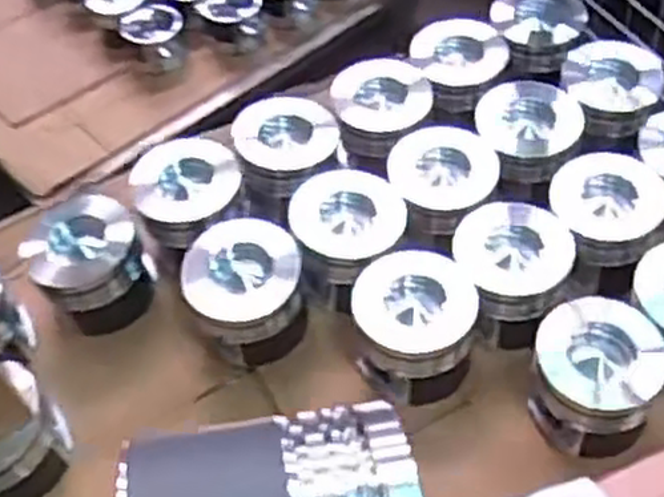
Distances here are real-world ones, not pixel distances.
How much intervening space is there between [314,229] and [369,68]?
0.801 feet

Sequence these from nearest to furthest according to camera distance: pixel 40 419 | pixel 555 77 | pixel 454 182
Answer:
pixel 40 419 → pixel 454 182 → pixel 555 77

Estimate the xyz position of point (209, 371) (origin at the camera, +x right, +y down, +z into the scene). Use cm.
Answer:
(-12.2, 12.2, 95.1)

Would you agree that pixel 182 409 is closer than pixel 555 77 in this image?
Yes

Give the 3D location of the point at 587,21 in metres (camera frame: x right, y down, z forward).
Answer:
(0.305, -0.271, 1.070)

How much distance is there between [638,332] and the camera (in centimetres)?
84.1

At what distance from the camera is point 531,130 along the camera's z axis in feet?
3.327

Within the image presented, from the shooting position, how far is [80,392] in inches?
37.12

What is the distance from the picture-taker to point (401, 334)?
0.858 meters

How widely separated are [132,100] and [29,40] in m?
0.279

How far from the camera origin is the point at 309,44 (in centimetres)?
190.1

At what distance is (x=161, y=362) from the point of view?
95.2 centimetres

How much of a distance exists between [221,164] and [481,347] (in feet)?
1.121

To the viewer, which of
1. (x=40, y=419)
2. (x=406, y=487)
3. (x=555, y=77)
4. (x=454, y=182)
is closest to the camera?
(x=406, y=487)

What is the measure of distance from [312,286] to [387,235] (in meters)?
0.096

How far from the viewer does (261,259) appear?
0.922 metres

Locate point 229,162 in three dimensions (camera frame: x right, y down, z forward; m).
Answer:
(-0.111, -0.096, 1.017)

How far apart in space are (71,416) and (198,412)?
0.406ft

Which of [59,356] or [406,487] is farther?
[59,356]

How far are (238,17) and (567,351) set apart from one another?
4.050 ft

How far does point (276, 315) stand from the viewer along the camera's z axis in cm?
90.4

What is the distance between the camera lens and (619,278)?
3.069 ft

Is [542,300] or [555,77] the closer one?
[542,300]
